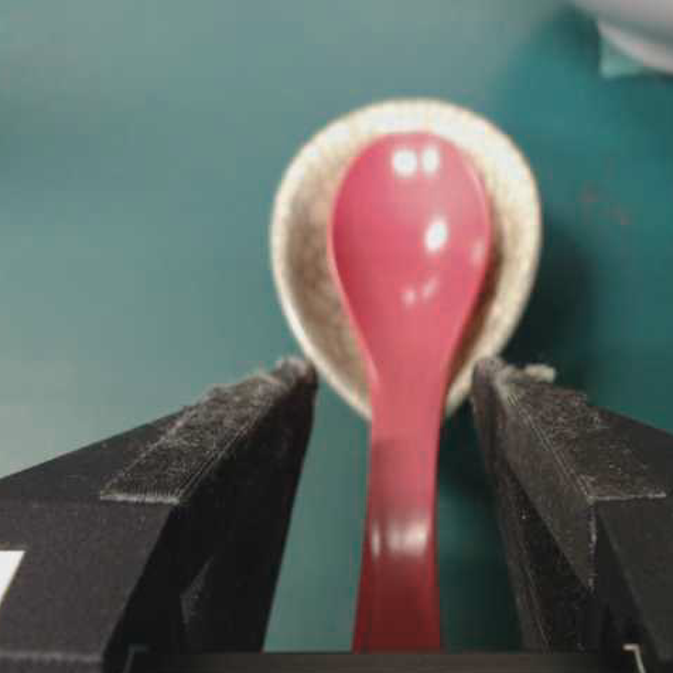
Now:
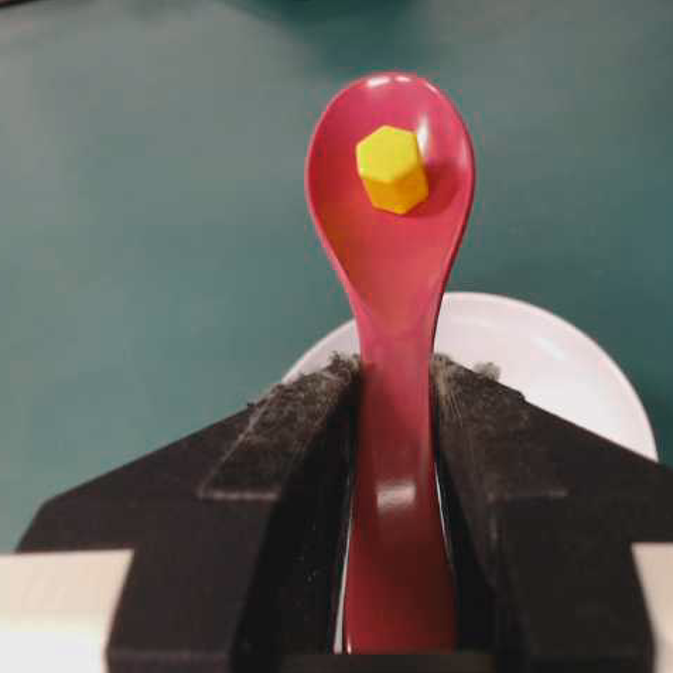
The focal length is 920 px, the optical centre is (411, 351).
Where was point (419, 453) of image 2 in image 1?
moved
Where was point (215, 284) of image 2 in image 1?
out of view
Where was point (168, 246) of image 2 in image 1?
out of view
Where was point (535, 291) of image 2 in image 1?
out of view
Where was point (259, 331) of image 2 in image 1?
out of view
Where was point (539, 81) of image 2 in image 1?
out of view
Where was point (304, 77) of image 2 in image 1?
out of view
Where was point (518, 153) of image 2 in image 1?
out of view
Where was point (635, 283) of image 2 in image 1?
out of view
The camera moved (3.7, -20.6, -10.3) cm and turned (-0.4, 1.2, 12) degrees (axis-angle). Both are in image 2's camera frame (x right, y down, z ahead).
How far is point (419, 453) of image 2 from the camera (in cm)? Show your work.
In image 1: it moved, so can't triangulate
Depth by eye ~ 15.4 cm
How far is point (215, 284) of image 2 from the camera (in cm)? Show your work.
In image 1: out of view, so can't triangulate
Depth by eye ~ 46.9 cm
